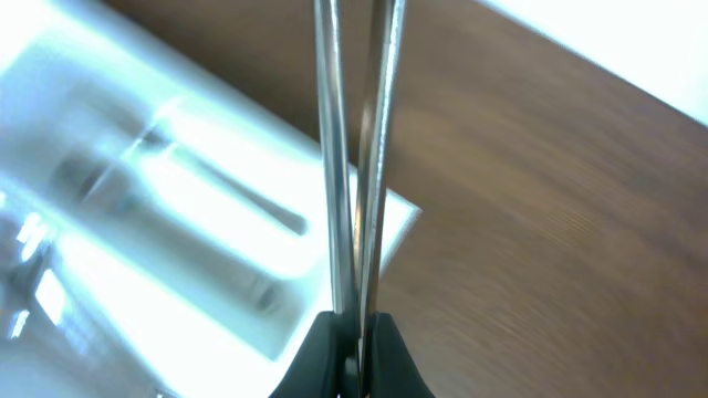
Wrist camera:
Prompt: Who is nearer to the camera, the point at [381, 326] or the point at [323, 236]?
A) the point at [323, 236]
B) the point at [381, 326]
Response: B

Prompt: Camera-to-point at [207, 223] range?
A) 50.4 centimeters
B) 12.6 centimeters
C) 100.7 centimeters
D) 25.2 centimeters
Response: D

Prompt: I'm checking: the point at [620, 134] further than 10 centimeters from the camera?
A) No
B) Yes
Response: B

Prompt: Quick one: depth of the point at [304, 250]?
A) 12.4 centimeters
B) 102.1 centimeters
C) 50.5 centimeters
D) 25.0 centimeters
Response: D

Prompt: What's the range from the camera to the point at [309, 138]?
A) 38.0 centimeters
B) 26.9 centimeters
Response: B

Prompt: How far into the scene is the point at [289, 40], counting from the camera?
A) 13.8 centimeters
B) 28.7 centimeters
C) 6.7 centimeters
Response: B

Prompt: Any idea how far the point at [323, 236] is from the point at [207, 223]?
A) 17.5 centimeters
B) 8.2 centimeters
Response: B

